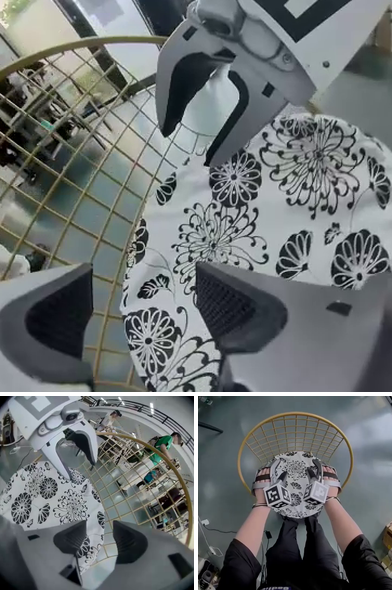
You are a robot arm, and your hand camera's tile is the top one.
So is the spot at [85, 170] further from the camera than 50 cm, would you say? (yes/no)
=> Yes
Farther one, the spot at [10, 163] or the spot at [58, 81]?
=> spot at [10, 163]
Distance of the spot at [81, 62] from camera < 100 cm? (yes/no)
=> No
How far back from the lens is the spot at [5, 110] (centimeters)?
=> 88.9
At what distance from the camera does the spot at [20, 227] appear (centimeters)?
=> 113.1
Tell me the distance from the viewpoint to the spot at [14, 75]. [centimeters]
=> 77.6
